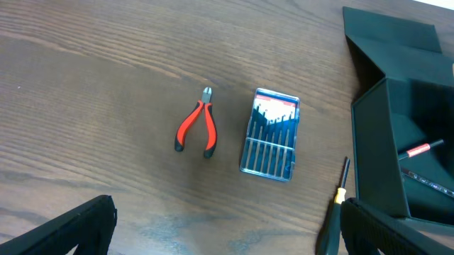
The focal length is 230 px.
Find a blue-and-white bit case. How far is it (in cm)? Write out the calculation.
Position in the image: (269, 134)
Edge pixels: (246, 129), (296, 139)
Size in pixels = √((296 - 246)² + (139 - 129)²) = 51 px
Real size ≈ 7.3 cm
Distance from the camera = focal length × real size / size in pixels = 230 × 7.3 / 51 = 32.9 cm
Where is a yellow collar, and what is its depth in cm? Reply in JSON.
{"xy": [341, 192], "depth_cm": 31.0}
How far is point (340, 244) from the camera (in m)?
0.291
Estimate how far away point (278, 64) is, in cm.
39.6
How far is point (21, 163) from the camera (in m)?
0.289
